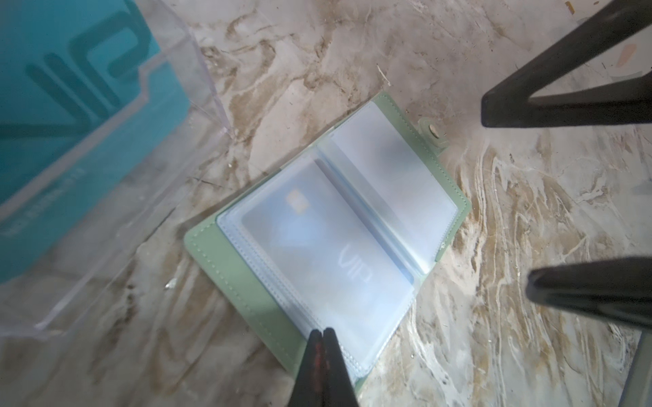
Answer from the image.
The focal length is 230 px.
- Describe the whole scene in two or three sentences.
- A flat mint-green holder with clear panels and VIP lettering lies on a brown-and-cream marbled surface. To its left is part of a see-through container with teal inside and large VIP lettering. Black gripper parts reach in from the right and bottom edges.
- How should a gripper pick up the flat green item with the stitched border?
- Grip it gently by its green border so the clear panels aren't scratched or creased.
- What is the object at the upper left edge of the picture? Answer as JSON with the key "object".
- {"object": "clear plastic container with teal inside"}
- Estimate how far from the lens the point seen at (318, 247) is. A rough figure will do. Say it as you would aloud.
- twelve centimetres
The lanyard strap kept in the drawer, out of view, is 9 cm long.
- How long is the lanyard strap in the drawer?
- The lanyard strap is 9 cm long.
